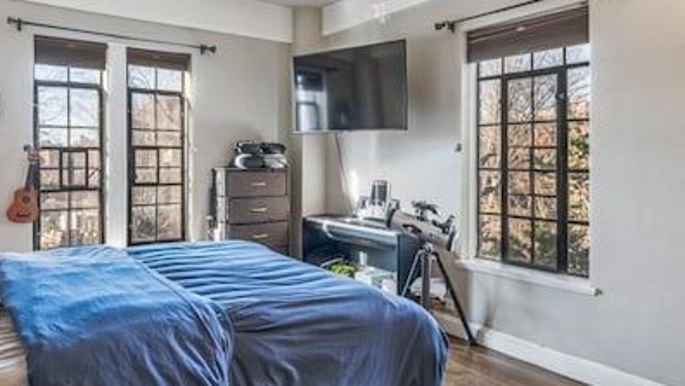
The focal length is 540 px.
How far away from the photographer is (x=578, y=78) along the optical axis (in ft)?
10.1

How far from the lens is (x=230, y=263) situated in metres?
2.68

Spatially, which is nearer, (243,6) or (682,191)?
(682,191)

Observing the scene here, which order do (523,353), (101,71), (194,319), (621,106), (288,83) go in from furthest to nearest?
(288,83), (101,71), (523,353), (621,106), (194,319)

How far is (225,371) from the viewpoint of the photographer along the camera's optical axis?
182 cm

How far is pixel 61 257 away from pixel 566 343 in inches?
109

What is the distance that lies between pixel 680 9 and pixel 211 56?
3707 millimetres

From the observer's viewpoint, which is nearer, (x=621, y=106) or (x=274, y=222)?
(x=621, y=106)

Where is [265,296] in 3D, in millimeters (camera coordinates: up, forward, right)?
(-384, 2100, -282)

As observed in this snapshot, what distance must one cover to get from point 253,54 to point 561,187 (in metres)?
3.11

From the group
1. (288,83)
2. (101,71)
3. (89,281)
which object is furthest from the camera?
(288,83)

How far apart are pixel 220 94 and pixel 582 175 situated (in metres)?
3.19

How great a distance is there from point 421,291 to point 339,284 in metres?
1.58

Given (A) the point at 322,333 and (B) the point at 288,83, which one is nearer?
(A) the point at 322,333

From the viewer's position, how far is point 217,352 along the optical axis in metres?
1.82

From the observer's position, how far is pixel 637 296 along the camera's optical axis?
276 cm

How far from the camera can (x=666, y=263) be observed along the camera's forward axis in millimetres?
2625

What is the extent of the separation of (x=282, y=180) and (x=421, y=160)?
1.38m

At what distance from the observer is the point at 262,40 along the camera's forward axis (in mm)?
5066

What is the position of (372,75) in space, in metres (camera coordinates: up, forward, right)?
(0.91, 4.06, 0.24)

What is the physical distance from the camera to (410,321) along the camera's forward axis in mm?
2235

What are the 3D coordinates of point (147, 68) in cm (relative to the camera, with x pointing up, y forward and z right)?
(105, 458, -161)

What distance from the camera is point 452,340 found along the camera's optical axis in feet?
12.5
